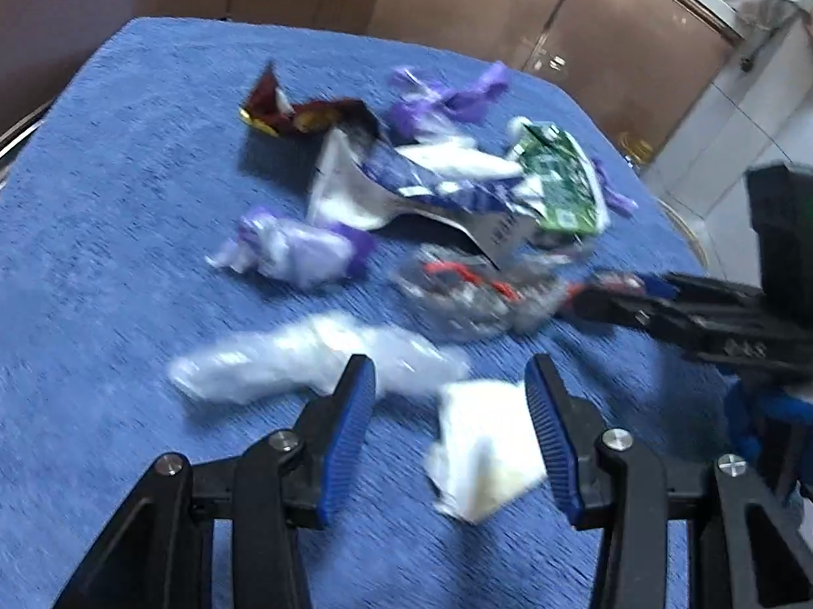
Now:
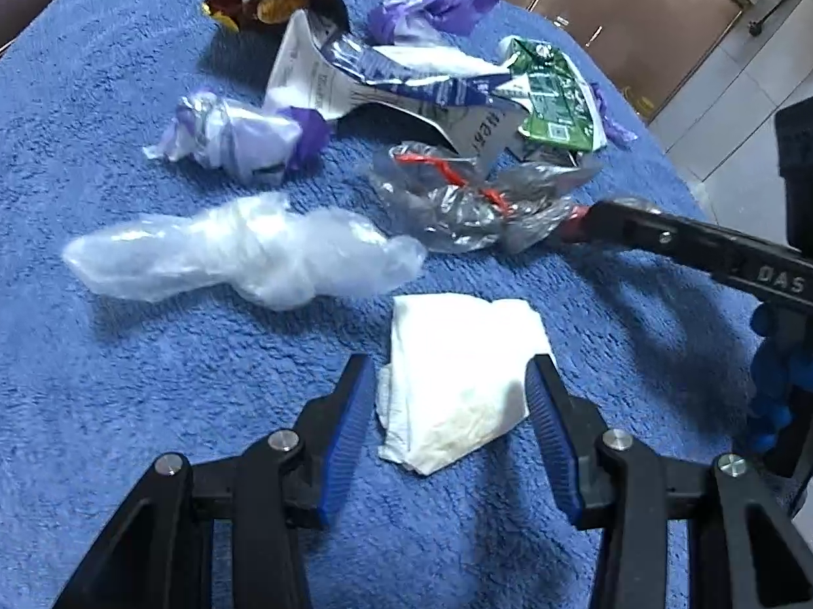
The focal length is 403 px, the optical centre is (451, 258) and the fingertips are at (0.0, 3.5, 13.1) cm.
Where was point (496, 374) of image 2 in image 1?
[524, 443]
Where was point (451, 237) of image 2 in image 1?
[472, 327]
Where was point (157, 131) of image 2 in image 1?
[213, 237]
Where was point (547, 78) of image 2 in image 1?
[554, 162]
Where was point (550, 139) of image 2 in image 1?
[559, 226]
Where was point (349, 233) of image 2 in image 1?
[412, 350]
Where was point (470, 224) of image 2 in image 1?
[486, 314]
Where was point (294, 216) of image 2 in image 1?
[365, 335]
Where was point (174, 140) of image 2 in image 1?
[238, 254]
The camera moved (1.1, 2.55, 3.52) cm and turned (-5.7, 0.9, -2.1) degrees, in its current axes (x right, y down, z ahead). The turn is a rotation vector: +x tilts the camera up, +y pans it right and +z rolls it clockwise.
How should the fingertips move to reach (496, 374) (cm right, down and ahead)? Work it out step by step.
Match in image 1: (524, 443)
Lens distortion: too large to triangulate
Depth by eye ~ 13.3 cm
Right of the camera ~ 1.5 cm
Down from the camera ~ 4.0 cm
Offset = (right, down, depth) - fingertips = (1.5, 4.0, 13.3) - (0.0, 3.5, 13.1) = (1.5, 0.5, 0.2) cm
Would the fingertips close on that exact spot? yes
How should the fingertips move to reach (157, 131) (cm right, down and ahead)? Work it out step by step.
Match in image 1: (213, 237)
Lens distortion: too large to triangulate
Depth by eye ~ 14.4 cm
Right of the camera ~ -13.7 cm
Down from the camera ~ -5.9 cm
Offset = (right, down, depth) - fingertips = (-13.7, -5.9, 14.4) - (0.0, 3.5, 13.1) = (-13.7, -9.4, 1.3) cm
Would the fingertips close on that exact spot? no
